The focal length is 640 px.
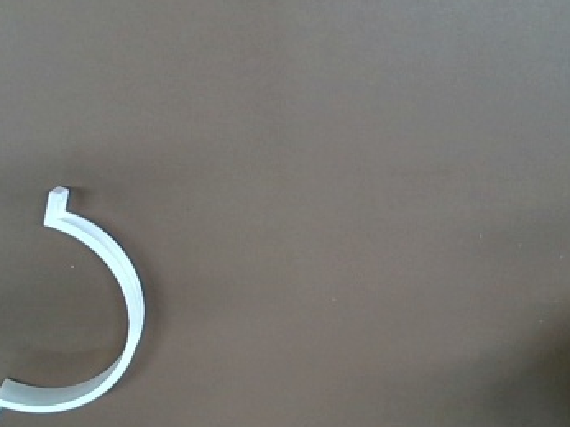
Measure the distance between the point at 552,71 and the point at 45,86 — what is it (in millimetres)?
353

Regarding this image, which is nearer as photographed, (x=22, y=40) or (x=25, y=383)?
(x=22, y=40)

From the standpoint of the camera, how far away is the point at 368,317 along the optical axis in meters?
0.491

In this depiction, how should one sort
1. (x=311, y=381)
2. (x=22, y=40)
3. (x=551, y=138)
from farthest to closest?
1. (x=311, y=381)
2. (x=551, y=138)
3. (x=22, y=40)

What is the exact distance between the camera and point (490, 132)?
0.460 meters

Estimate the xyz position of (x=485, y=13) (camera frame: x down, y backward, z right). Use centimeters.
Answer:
(-13.5, -44.0, 13.5)

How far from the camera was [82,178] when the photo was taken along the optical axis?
0.454 metres

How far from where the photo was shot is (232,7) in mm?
430

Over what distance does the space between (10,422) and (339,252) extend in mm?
298

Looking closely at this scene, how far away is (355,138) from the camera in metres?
0.457

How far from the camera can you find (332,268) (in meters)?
0.480

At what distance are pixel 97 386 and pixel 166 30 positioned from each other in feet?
0.881

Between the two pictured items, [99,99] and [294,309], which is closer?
[99,99]

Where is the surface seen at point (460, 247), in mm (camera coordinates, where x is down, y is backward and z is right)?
(25, -480, 129)

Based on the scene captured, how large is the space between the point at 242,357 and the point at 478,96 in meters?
0.259

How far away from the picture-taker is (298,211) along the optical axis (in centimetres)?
46.8

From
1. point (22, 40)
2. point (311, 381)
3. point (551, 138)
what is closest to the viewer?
point (22, 40)

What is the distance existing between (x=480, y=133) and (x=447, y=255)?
0.092 metres

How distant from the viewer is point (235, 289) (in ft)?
1.576

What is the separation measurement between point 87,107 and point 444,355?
0.326 m

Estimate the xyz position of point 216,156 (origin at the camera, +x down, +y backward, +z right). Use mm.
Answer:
(-41, -455, -50)

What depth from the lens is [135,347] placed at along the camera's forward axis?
481mm

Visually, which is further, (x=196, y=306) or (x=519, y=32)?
(x=196, y=306)
